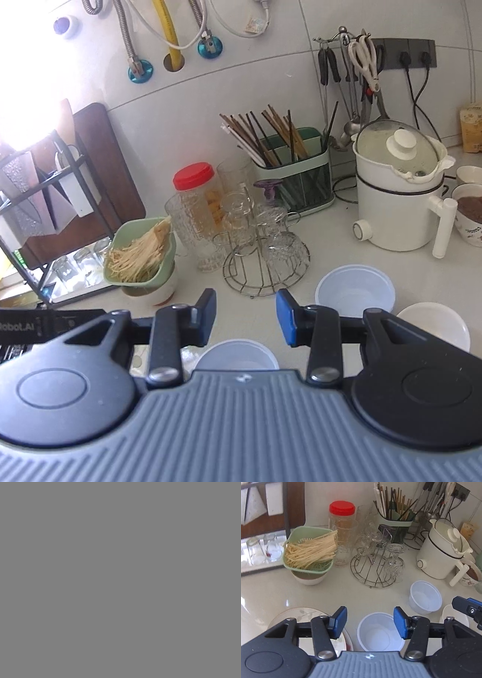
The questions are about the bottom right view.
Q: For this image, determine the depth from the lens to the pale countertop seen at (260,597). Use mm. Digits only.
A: 375
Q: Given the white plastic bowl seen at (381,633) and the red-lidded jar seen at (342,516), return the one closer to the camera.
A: white plastic bowl
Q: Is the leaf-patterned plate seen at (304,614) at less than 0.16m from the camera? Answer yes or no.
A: No
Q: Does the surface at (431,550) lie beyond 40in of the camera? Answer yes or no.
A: No
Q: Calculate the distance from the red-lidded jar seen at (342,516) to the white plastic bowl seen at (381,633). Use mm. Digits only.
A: 378
